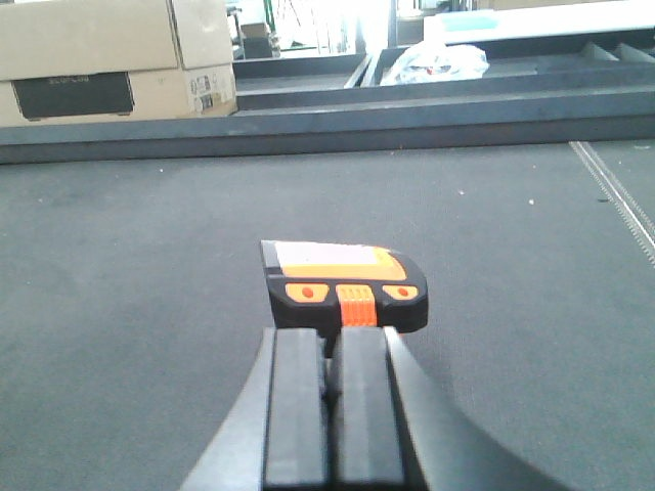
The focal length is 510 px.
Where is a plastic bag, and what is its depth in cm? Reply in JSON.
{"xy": [426, 61], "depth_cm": 156.8}
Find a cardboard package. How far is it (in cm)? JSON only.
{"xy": [83, 60], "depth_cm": 96.1}
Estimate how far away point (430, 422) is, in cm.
8.3
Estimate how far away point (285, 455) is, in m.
0.08
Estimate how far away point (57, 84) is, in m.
1.00
